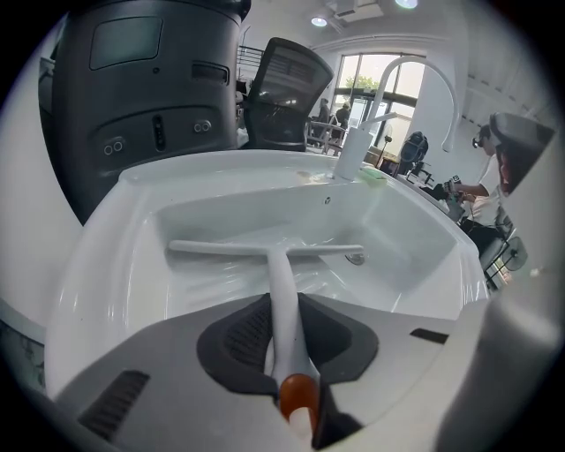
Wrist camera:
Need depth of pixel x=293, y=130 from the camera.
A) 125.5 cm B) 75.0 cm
B)
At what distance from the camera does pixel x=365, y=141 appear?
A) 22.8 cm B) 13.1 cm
A)
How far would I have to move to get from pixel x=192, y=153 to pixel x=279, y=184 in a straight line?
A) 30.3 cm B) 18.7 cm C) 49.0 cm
A)
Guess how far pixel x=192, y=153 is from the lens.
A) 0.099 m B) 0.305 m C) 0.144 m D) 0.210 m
B)
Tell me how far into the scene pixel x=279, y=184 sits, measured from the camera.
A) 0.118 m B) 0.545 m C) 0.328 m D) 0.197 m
D)
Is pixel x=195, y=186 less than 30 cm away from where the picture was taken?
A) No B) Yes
B)
